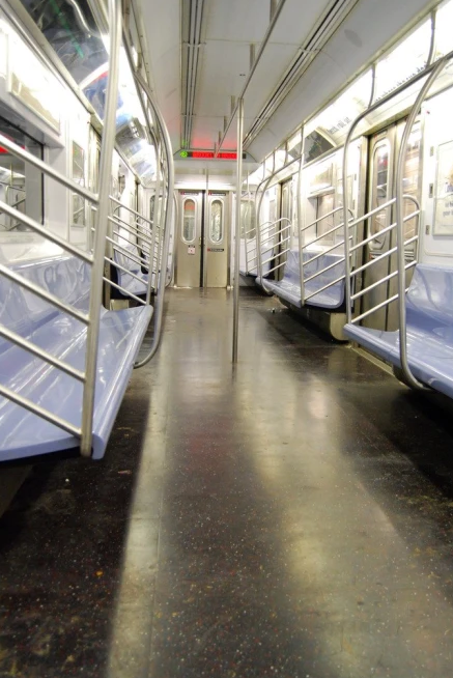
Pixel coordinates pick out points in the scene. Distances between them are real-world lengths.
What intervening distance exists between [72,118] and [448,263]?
3.37 m

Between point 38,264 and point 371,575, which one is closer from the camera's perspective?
point 371,575

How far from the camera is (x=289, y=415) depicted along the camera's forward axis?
3320mm

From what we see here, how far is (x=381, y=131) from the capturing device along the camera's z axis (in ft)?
17.3

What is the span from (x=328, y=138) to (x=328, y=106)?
0.86 meters

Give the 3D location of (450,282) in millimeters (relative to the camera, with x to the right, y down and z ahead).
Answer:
(1459, -369, 3428)

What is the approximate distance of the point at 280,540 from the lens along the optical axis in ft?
6.31

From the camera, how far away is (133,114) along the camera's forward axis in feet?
21.1

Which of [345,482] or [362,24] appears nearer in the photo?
[345,482]

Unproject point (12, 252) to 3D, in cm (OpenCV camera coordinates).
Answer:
(-130, -53, 325)

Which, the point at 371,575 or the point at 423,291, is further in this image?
the point at 423,291

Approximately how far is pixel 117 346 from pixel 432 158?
2.79 m

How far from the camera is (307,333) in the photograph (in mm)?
6455

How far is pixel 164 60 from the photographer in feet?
16.4

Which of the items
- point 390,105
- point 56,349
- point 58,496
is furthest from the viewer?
point 390,105

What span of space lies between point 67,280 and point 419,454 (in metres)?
2.55

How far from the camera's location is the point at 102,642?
142 centimetres

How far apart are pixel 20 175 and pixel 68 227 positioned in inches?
25.1

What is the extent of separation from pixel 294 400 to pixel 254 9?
10.2 ft

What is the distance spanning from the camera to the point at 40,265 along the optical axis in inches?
122

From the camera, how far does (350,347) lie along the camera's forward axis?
558cm

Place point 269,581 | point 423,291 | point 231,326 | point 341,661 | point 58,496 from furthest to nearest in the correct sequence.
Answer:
point 231,326, point 423,291, point 58,496, point 269,581, point 341,661

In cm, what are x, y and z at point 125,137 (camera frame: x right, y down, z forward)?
(-141, -284, 743)
